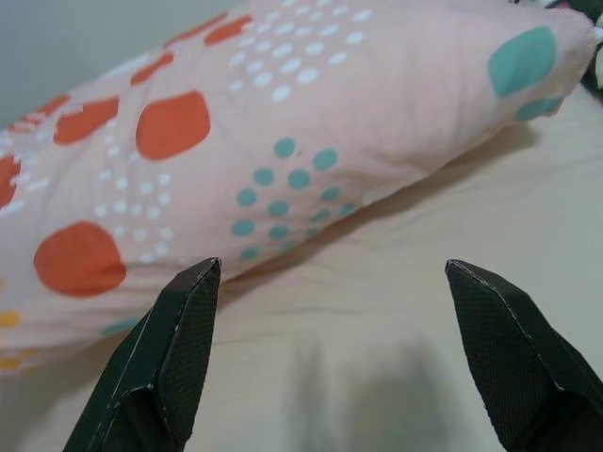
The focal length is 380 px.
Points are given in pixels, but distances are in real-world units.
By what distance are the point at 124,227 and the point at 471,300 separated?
234 millimetres

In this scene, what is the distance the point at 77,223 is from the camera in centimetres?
26.6

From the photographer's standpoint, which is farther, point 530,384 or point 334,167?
point 334,167

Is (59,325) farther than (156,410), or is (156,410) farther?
(59,325)

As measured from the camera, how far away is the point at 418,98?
0.858ft

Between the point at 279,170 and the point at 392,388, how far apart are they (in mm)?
172

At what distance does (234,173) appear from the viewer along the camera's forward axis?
0.848 ft

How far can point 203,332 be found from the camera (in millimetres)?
92

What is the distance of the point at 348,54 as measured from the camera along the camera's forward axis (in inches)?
10.24

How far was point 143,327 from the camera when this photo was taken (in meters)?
0.08

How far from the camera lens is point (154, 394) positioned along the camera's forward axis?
0.07 meters

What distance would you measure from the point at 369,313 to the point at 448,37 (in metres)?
0.21

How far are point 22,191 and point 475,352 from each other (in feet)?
1.07

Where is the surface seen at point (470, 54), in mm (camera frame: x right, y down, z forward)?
(114, -113, 258)

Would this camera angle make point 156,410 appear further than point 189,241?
No

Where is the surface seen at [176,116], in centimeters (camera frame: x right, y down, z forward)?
(-9.2, -7.6, 27.6)

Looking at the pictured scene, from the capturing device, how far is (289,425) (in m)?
0.28

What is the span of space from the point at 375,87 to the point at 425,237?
13.8 cm

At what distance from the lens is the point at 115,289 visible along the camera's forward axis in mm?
269

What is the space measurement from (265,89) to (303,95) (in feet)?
0.10

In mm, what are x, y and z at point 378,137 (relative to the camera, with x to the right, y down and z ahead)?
(51, -57, 259)
